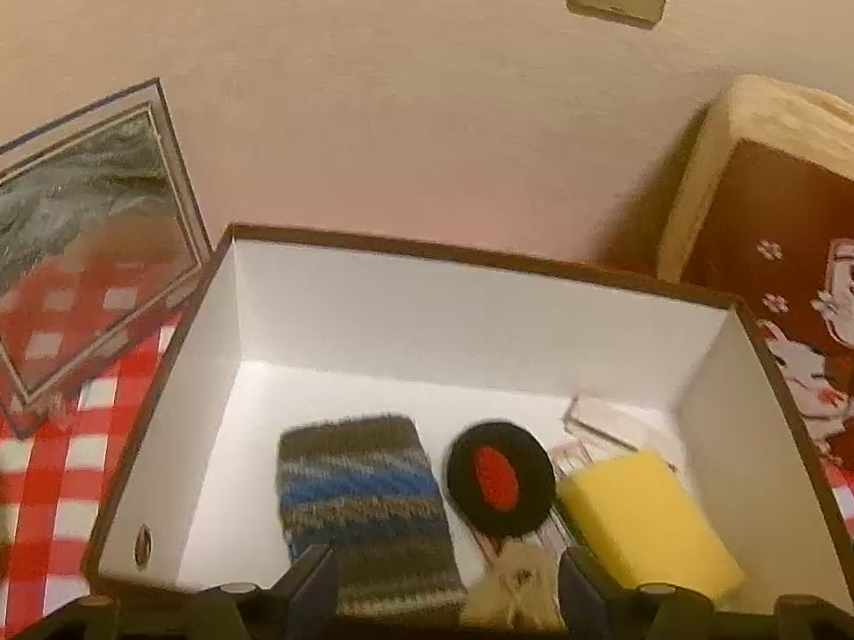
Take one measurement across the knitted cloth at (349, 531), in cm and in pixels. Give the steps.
Actual size ≈ 9.3 cm
Edges: (289, 546), (444, 508)
Size in pixels = √((444 - 289)² + (546 - 508)²) = 160 px
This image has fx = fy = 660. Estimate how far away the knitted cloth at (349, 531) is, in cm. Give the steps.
Depth = focal length × actual size / size in pixels = 660 × 9.3 / 160 = 38.4 cm
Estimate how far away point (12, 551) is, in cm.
32.4
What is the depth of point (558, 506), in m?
0.414
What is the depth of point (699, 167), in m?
0.468
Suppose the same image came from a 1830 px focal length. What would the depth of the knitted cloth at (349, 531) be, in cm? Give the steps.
Depth = focal length × actual size / size in pixels = 1830 × 9.3 / 160 = 106.4 cm
